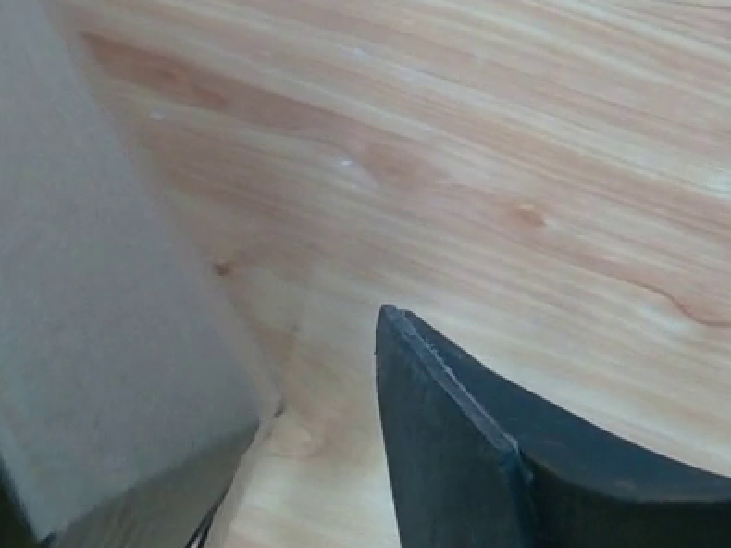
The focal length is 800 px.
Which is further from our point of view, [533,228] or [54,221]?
[533,228]

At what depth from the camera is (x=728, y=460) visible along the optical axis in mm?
267

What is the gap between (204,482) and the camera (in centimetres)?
10.2

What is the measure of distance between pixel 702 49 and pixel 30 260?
260 mm

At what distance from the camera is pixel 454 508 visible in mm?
99

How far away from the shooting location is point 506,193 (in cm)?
27.6

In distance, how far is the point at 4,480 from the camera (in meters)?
0.083

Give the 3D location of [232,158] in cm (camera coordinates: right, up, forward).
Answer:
(-4.7, 4.1, 27.3)

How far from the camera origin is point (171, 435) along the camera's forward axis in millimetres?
90

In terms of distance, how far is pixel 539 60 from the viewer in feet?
0.929

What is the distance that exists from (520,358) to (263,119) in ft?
0.385

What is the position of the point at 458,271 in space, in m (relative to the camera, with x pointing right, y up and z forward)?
(0.029, 0.001, 0.271)

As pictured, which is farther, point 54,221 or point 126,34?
point 126,34

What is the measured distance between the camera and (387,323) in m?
0.140

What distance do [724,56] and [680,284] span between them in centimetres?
8.0

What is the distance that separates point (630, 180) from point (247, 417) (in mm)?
215

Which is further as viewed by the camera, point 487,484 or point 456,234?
point 456,234
